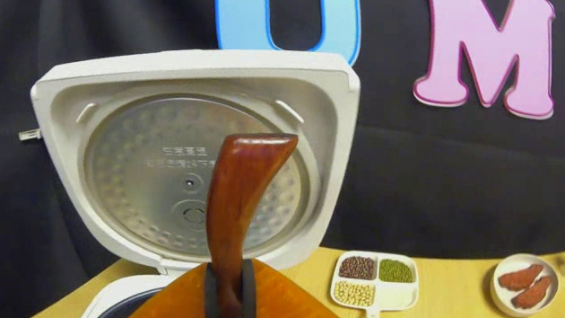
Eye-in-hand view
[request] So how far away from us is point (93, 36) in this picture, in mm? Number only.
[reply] 458
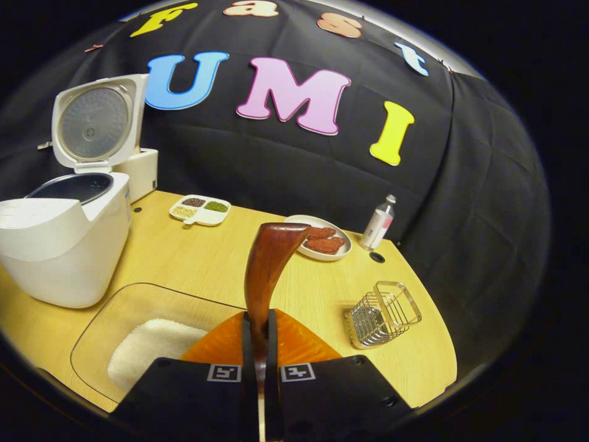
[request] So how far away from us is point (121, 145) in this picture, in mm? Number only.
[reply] 258
